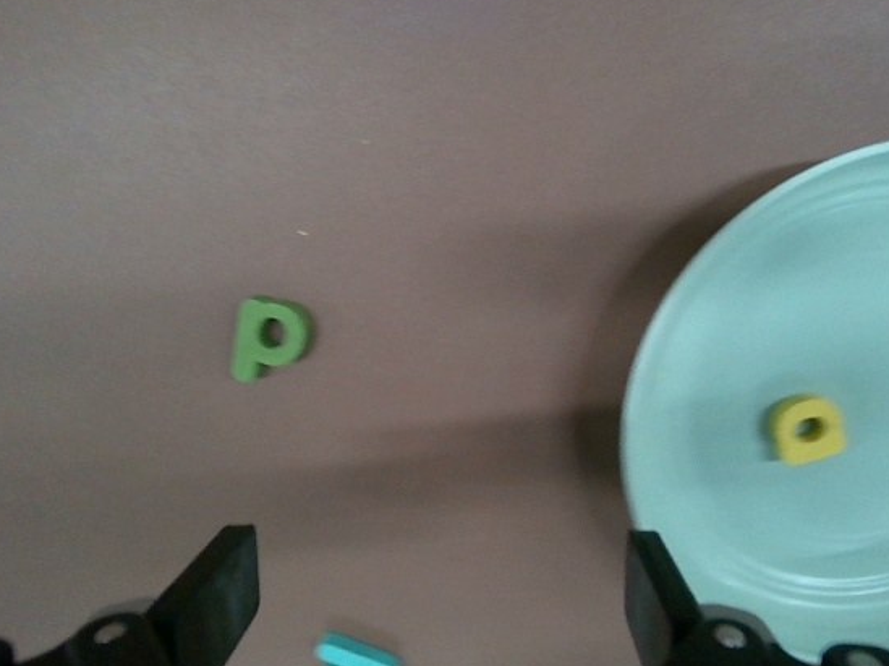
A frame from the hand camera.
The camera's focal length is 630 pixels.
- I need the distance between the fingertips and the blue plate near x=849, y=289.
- The fingertips are 170 mm from the blue plate near x=849, y=289.
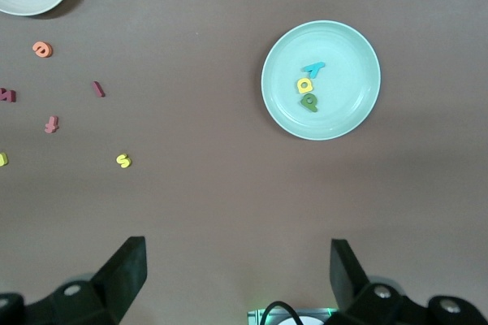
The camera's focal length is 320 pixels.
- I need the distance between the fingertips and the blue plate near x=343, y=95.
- The fingertips are 433 mm from the blue plate near x=343, y=95.
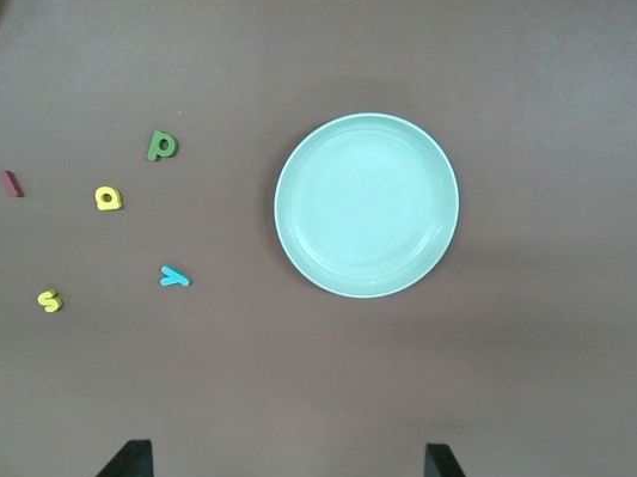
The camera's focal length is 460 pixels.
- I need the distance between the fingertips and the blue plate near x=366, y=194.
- The fingertips are 388 mm from the blue plate near x=366, y=194.
